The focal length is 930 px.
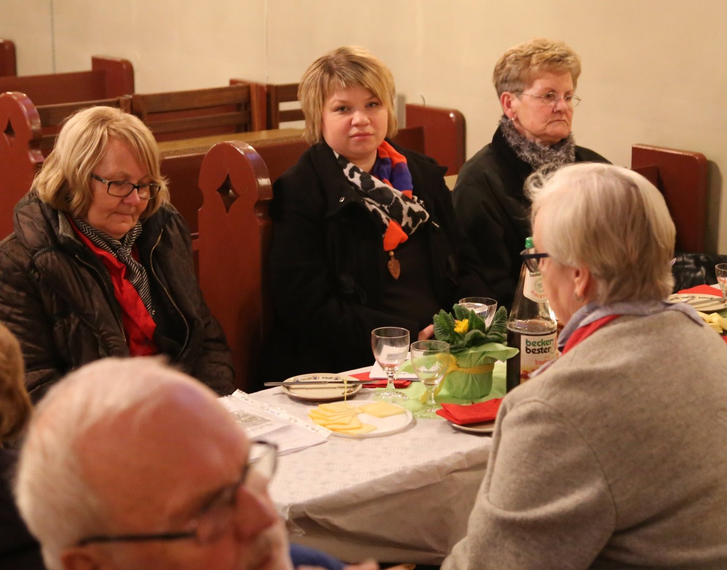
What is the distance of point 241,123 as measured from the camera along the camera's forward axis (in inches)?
220

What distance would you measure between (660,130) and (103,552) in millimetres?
3694

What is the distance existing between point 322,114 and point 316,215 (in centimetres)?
37

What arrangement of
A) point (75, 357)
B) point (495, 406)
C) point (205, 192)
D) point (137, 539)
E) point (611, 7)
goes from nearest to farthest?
point (137, 539), point (495, 406), point (75, 357), point (205, 192), point (611, 7)

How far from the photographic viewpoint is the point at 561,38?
4.39 m

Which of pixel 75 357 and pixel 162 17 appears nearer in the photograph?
pixel 75 357

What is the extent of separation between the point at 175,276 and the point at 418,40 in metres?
2.85

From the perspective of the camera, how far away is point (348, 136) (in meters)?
3.01

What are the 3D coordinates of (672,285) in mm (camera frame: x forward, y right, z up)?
(1633, 543, 0)

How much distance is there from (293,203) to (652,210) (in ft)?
5.01

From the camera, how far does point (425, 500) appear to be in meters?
1.91

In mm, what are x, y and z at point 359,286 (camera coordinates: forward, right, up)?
(2980, -14, -6)

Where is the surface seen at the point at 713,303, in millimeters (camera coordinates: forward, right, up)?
(2859, 1075, -58)

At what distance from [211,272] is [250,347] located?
32 centimetres

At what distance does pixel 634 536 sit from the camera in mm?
1506

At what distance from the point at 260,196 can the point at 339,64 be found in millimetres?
521

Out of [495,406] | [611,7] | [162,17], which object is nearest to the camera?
[495,406]

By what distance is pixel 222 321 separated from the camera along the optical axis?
10.6 ft

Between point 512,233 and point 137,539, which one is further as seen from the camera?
point 512,233

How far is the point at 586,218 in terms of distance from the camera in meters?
1.60

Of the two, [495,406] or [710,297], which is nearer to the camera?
[495,406]

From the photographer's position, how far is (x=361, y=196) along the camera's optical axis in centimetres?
300

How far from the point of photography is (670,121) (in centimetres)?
407
